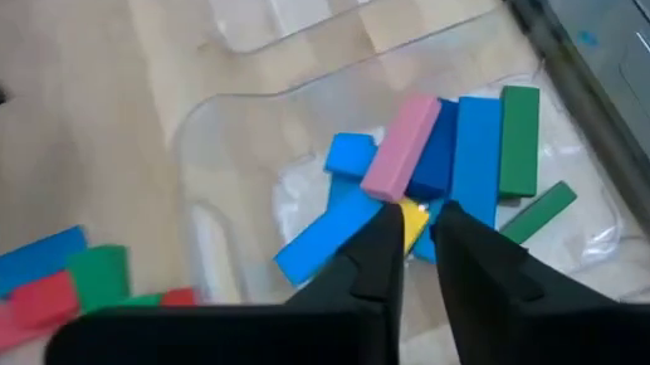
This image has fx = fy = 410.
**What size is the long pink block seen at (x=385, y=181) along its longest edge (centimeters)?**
7.7 centimeters

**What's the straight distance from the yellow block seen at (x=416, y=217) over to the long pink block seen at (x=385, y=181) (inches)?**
1.2 inches

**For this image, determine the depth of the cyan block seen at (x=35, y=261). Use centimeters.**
29.8 centimeters

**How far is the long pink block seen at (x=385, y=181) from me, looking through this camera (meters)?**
0.259 meters

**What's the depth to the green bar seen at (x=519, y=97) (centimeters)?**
28.2 centimeters

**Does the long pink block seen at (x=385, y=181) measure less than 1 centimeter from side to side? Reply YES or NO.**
NO

